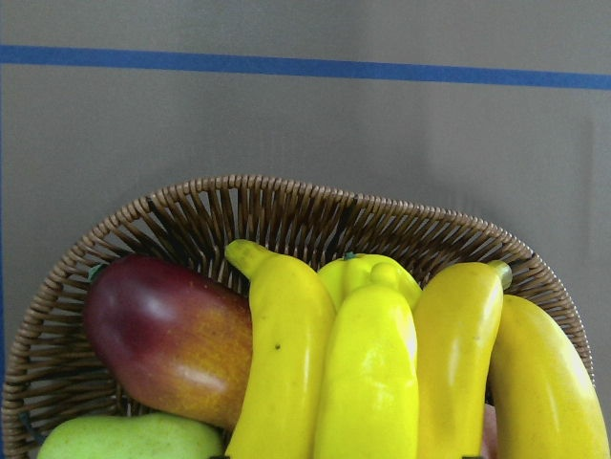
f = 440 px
Q1. What's the camera depth reading for the surface at (432, 437)? Report lengths in inches.
A1. Approx. 5.3 in.

Q2. Estimate the real-world distance between the surface at (531, 45) and the surface at (29, 287). Report lengths in inches.
A2. Approx. 13.4 in.

Q3. So how far away from us is the surface at (97, 339) in this picture? Report lengths in inches.
A3. Approx. 7.6 in.

